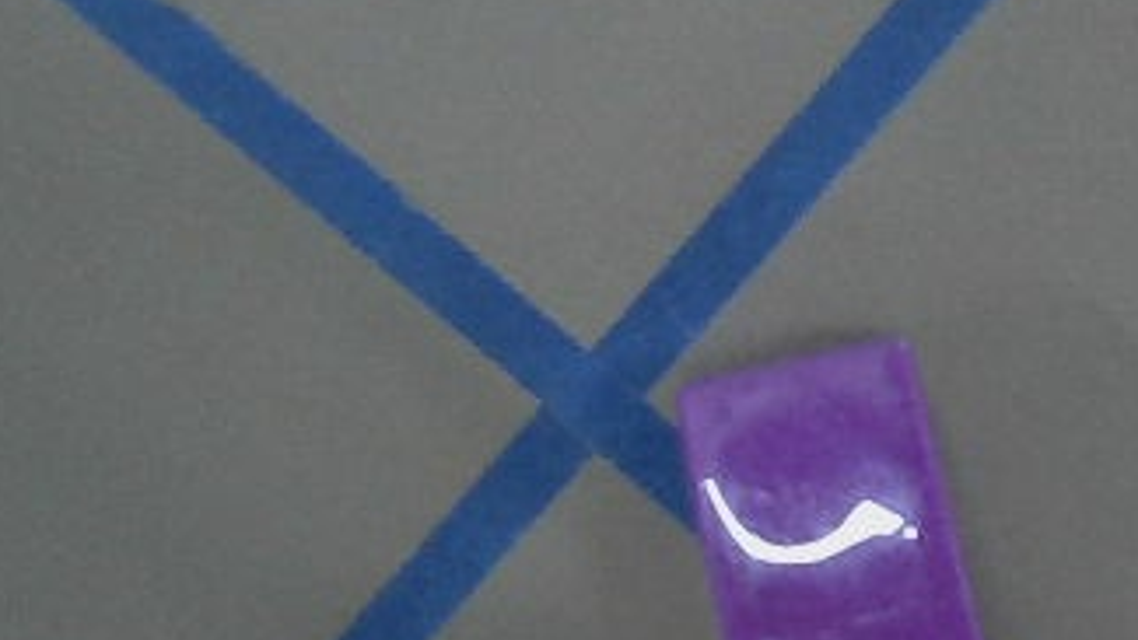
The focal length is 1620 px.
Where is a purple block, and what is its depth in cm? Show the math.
Pixel: (817, 494)
Edge pixels: (717, 618), (960, 563)
Span in the image = sqrt((960 - 717)^2 + (618 - 563)^2) = 249 px
Physical span ≈ 3.1 cm
Depth = focal length * physical span / span in the image = 1620 * 3.1 / 249 = 20.2 cm
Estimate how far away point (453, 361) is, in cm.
22.8
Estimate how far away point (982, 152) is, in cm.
22.4
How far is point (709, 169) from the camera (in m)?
0.225
